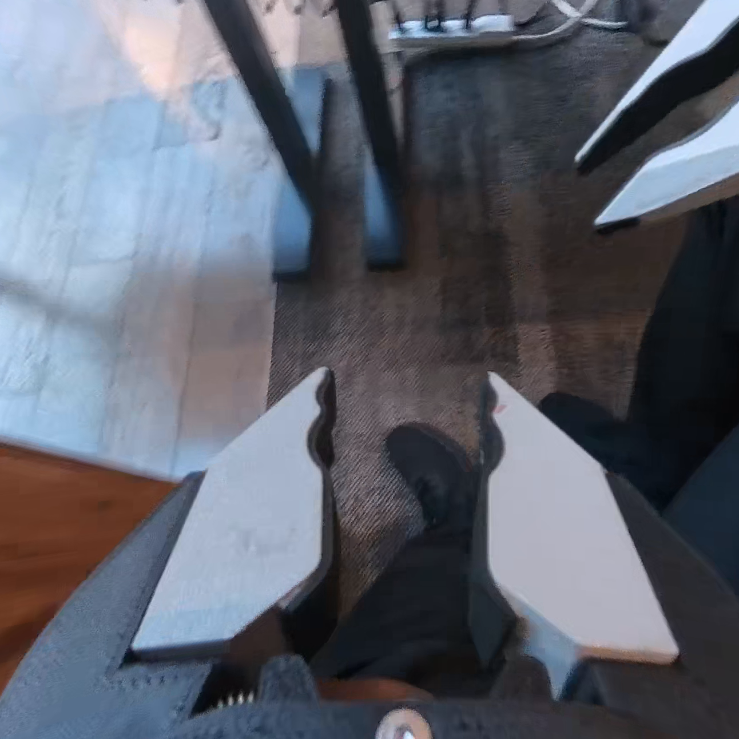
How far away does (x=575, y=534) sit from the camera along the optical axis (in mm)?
73

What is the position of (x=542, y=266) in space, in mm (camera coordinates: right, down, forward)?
(326, -185, 849)

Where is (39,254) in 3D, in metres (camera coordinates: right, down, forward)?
(-0.739, -0.249, 1.163)

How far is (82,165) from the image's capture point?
125.2cm

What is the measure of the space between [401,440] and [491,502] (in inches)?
26.99

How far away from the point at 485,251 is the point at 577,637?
0.894m

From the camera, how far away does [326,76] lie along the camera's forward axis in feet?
3.727

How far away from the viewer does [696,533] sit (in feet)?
0.713

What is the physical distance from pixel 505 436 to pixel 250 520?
2.20 inches

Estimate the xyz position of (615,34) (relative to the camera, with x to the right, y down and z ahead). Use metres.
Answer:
(0.536, -0.708, 1.025)

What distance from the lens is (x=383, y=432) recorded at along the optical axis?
2.601 ft

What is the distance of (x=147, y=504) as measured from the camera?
0.434 meters

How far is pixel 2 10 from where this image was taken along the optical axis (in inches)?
63.80

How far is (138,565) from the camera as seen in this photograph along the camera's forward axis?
7.4cm

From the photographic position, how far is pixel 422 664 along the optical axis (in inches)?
8.61
